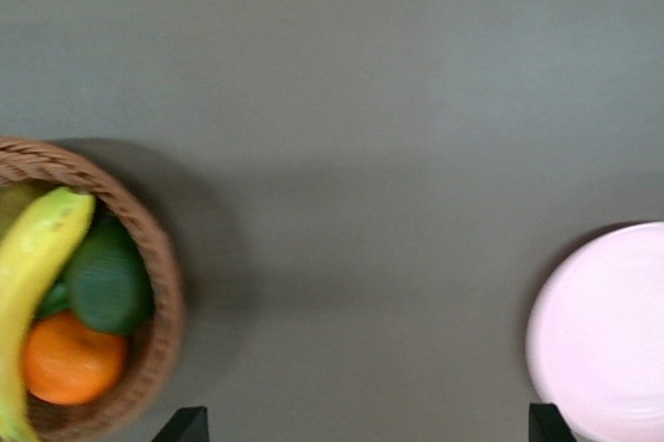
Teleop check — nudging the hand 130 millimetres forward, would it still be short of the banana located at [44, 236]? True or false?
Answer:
True.
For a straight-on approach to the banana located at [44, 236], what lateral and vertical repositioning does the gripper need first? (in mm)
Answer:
Left 239 millimetres, then up 21 millimetres.
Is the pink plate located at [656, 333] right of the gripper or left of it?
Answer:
Right.
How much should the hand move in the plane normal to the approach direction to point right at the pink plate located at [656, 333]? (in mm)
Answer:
Right 228 millimetres, then down 73 millimetres.
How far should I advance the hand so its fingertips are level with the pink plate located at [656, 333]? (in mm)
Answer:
288 millimetres.
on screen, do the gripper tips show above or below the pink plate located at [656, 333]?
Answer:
Below.
